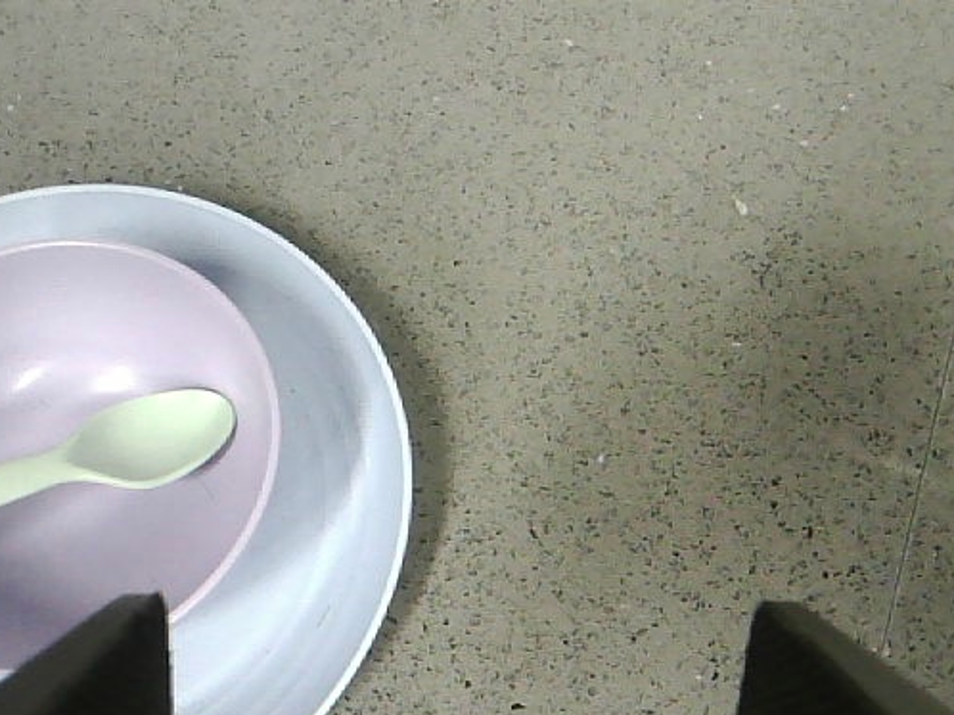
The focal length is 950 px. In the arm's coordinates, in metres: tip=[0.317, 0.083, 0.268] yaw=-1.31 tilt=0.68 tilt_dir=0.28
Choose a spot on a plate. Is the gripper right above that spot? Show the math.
Plate: at (271, 646)
Where the gripper would land: (457, 704)
Gap right in the picture ≈ -0.062 m
Gap up in the picture ≈ 0.017 m
Picture right, in the arm's axes = (cos(yaw), sin(yaw)) = (cos(-1.31), sin(-1.31)) = (0.258, -0.966)
Picture up, in the arm's axes = (-sin(yaw), cos(yaw)) = (0.966, 0.258)
Move = gap right * picture right + gap up * picture up = -0.062 * (0.258, -0.966) + 0.017 * (0.966, 0.258) = (0.000, 0.064) m
New position = tip + move = (0.317, 0.083) + (0.000, 0.064) = (0.317, 0.147) m
Length of the move = sqrt(0.000^2 + 0.064^2) = 0.064 m
Lined up (within 0.02 m)? 0.064 >= 0.02, so no
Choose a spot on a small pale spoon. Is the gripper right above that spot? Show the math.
Small pale spoon: at (144, 441)
Where the gripper would land: (457, 704)
Gap right in the picture ≈ -0.106 m
Gap up in the picture ≈ 0.082 m
Picture right, in the arm's axes = (cos(yaw), sin(yaw)) = (cos(-1.31), sin(-1.31)) = (0.258, -0.966)
Picture up, in the arm's axes = (-sin(yaw), cos(yaw)) = (0.966, 0.258)
Move = gap right * picture right + gap up * picture up = -0.106 * (0.258, -0.966) + 0.082 * (0.966, 0.258) = (0.052, 0.124) m
New position = tip + move = (0.317, 0.083) + (0.052, 0.124) = (0.369, 0.207) m
Length of the move = sqrt(0.052^2 + 0.124^2) = 0.134 m
Lined up (within 0.02 m)? 0.134 >= 0.02, so no
